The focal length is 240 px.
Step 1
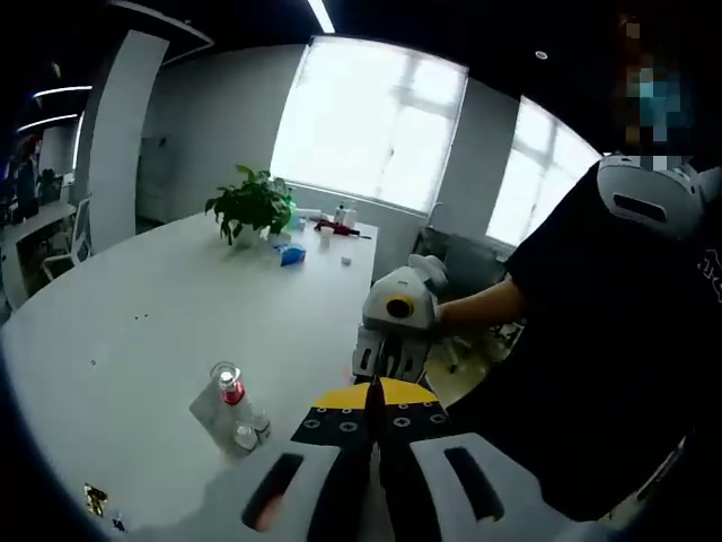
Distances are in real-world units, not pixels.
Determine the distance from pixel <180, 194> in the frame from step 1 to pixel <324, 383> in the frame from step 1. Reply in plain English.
The distance of pixel <180, 194> in the frame from step 1 from pixel <324, 383> in the frame from step 1 is about 3.27 meters.
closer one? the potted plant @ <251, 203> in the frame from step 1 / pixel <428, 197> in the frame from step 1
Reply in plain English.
Between the potted plant @ <251, 203> in the frame from step 1 and pixel <428, 197> in the frame from step 1, the one that comes first in depth is the potted plant @ <251, 203> in the frame from step 1.
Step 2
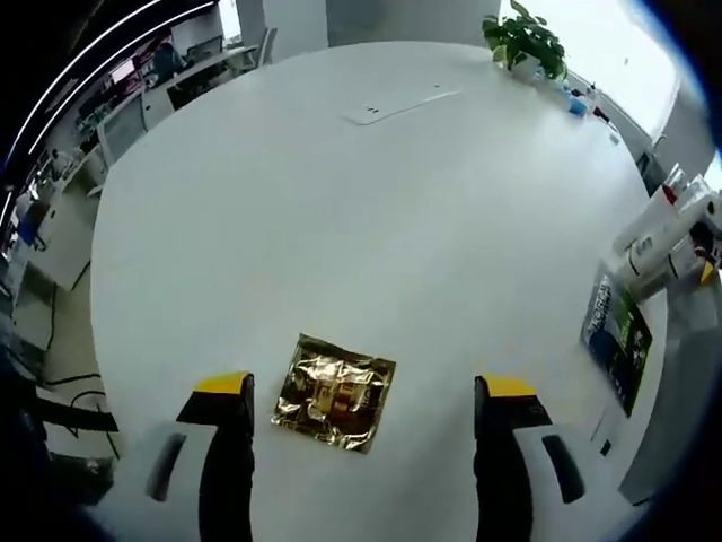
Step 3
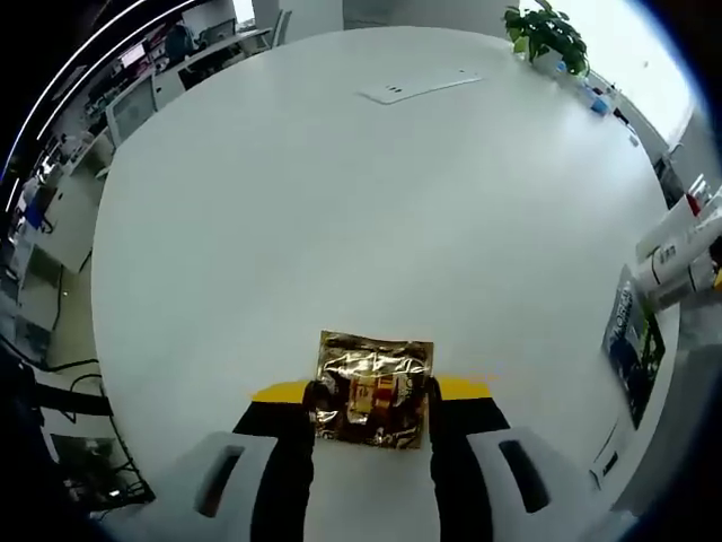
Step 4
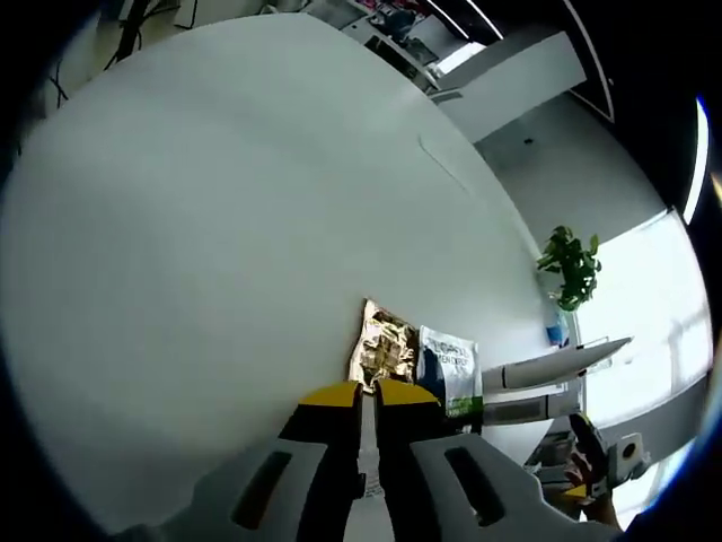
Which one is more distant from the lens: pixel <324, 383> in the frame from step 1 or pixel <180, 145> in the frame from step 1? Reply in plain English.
From the camera's viewpoint, the farther of pixel <324, 383> in the frame from step 1 and pixel <180, 145> in the frame from step 1 is pixel <180, 145> in the frame from step 1.
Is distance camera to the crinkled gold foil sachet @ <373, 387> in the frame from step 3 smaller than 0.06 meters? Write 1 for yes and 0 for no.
0
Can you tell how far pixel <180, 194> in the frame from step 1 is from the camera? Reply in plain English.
In camera coordinates, pixel <180, 194> in the frame from step 1 has a depth of 2.36 meters.
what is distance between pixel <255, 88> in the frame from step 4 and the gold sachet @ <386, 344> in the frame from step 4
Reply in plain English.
The gold sachet @ <386, 344> in the frame from step 4 lies at a distance from pixel <255, 88> in the frame from step 4 of about 0.29 meters.
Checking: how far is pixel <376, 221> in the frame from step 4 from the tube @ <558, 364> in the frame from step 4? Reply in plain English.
In the real scene, pixel <376, 221> in the frame from step 4 and the tube @ <558, 364> in the frame from step 4 are separated by 0.23 meters, point to point.
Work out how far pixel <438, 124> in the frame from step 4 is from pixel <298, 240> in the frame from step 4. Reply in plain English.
Straight-line distance, pixel <438, 124> in the frame from step 4 to pixel <298, 240> in the frame from step 4: 0.68 meters.
